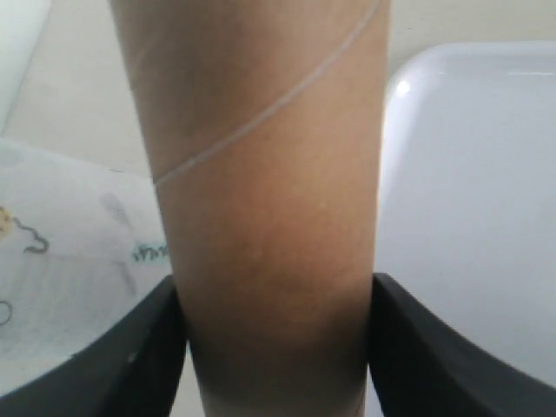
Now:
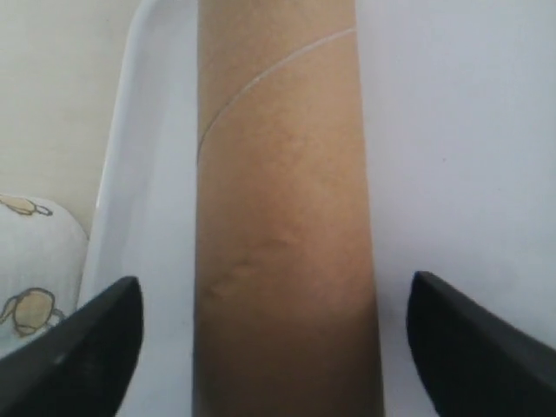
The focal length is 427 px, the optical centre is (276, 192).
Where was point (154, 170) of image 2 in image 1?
[383, 221]
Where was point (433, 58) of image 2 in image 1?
out of view
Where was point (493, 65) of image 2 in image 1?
out of view
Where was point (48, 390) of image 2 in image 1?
on the gripper
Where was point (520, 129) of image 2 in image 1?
out of view
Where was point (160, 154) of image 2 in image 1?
[389, 209]
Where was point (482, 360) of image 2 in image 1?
on the gripper
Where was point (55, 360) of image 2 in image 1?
on the gripper
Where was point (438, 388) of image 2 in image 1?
on the gripper
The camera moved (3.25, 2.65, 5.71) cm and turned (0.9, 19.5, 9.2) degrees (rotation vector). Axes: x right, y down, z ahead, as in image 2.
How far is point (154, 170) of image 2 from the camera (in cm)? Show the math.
In image 1: (383, 221)
Lens distortion: small
Corrected for the turn = (383, 221) rotated by (-0.9, -19.5, -9.2) degrees = (240, 221)
Shift in x = 240 - 154 = 86 px
Pixels from centre = 240 - 276 = -36 px
Depth = (focal length * move right - pixels from centre * move ahead) / shift = (427 * 3.25 - (-36) * 5.71) / 86 = (1387.75 - (-205.56)) / 86 = 1593.31 / 86 = 18.5 cm
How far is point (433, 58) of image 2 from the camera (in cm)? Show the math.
In image 1: out of view, so can't triangulate
Depth by eye ~ 14.7 cm
